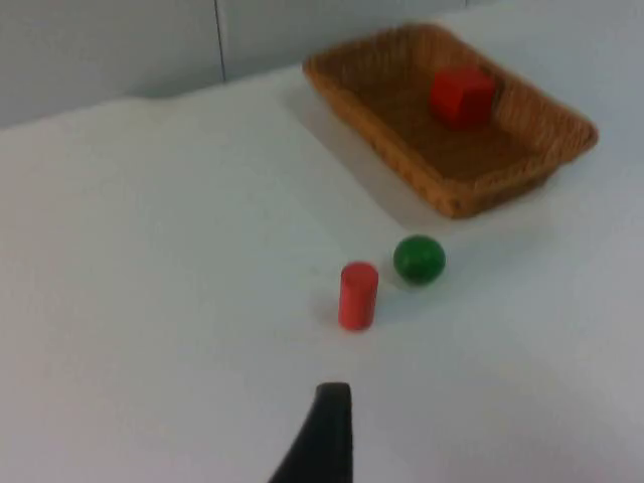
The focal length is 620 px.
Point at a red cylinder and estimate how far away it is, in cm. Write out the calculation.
Location: (358, 279)
Opposite edges: (341, 295), (376, 297)
Apparent span = √((376 − 341)² + (297 − 295)²) = 35 px
Physical span ≈ 2.7 cm
Distance from the camera = focal length × physical span ÷ apparent span = 620 × 2.7 ÷ 35 = 47.8 cm
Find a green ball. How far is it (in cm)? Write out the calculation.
Location: (419, 256)
Opposite edges: (401, 241), (437, 277)
Apparent span = √((437 − 401)² + (277 − 241)²) = 51 px
Physical span ≈ 4.3 cm
Distance from the camera = focal length × physical span ÷ apparent span = 620 × 4.3 ÷ 51 = 52.3 cm
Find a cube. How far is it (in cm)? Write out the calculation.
Location: (461, 98)
Opposite edges: (430, 98), (493, 98)
Apparent span = 493 − 430 = 63 px
Physical span ≈ 7.0 cm
Distance from the camera = focal length × physical span ÷ apparent span = 620 × 7.0 ÷ 63 = 68.9 cm
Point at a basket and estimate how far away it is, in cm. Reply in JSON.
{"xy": [374, 79], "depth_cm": 76.4}
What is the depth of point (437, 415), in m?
0.450
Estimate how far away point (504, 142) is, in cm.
68.3
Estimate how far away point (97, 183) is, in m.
0.633
